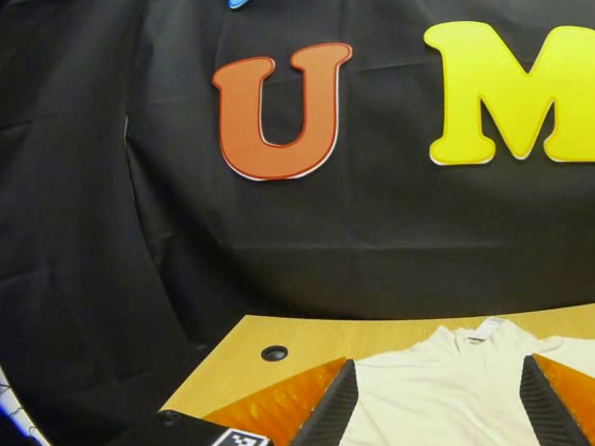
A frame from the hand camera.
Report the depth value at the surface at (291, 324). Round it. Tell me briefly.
Approximately 72 centimetres.

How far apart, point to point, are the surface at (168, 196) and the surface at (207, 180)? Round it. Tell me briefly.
Around 13 centimetres, point to point.

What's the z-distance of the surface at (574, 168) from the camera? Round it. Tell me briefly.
Around 42 centimetres.

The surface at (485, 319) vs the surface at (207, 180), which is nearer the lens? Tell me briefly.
The surface at (485, 319), by the look of it.

